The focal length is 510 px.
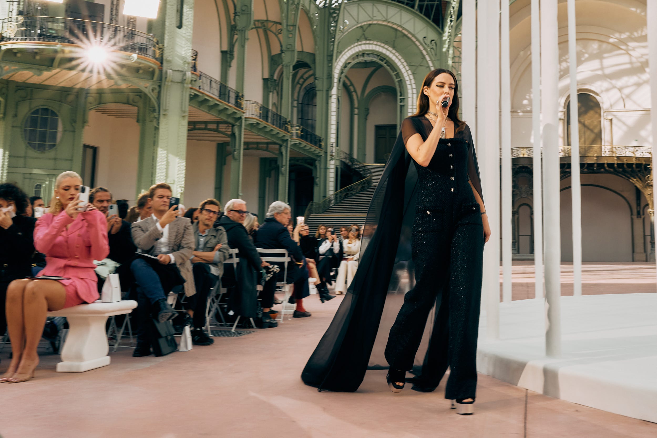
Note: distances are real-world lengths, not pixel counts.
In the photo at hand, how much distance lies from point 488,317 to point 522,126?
25164mm

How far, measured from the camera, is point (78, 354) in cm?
340

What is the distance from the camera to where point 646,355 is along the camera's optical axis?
2850mm

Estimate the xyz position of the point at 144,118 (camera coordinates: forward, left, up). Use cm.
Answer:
(1488, 533, 289)

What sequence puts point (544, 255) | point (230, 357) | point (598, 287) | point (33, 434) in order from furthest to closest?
point (598, 287) → point (230, 357) → point (544, 255) → point (33, 434)

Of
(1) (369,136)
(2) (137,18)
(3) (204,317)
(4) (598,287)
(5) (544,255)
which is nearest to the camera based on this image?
(5) (544,255)

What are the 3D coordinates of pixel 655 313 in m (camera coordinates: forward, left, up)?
(4.61, -2.93, -0.85)

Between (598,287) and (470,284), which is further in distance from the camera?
(598,287)

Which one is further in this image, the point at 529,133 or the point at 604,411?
the point at 529,133

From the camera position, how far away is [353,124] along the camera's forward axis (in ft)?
102

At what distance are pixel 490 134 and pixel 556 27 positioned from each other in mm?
741

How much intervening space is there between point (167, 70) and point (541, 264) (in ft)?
39.2

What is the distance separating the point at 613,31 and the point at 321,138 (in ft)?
51.3

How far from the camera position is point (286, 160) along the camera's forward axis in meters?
21.1

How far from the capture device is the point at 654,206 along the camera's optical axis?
2252mm

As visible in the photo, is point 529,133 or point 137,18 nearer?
point 137,18

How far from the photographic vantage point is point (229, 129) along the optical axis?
1841 cm

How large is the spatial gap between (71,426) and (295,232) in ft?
22.8

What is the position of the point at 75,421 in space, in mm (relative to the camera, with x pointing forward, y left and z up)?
(2293, 1126, -899)

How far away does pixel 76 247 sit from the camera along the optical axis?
356 centimetres

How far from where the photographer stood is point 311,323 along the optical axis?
583 cm

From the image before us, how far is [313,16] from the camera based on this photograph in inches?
912

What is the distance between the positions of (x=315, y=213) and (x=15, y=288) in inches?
805
